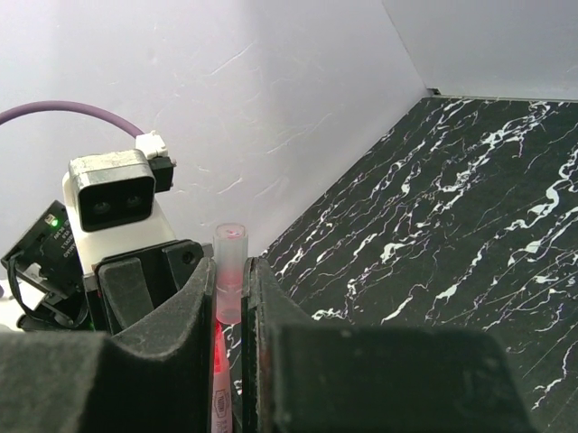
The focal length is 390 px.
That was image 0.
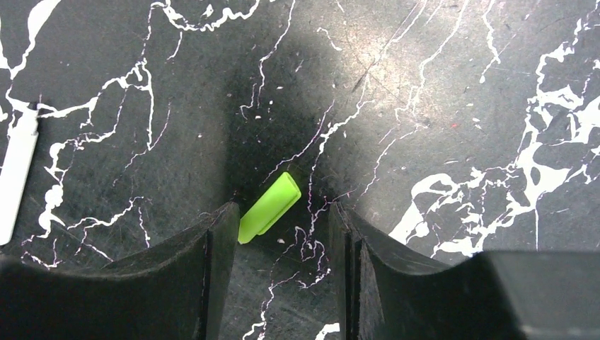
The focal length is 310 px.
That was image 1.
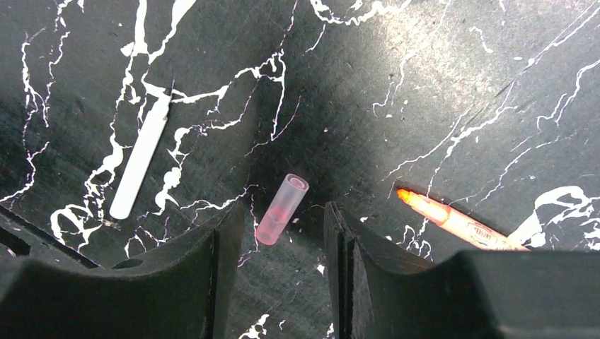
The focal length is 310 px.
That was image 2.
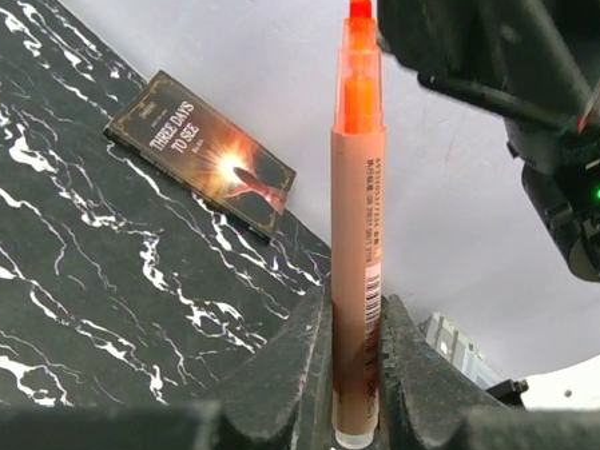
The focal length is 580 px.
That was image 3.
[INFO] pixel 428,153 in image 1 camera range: 6 in
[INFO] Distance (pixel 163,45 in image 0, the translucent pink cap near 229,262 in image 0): 25 in
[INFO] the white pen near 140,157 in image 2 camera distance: 6 in
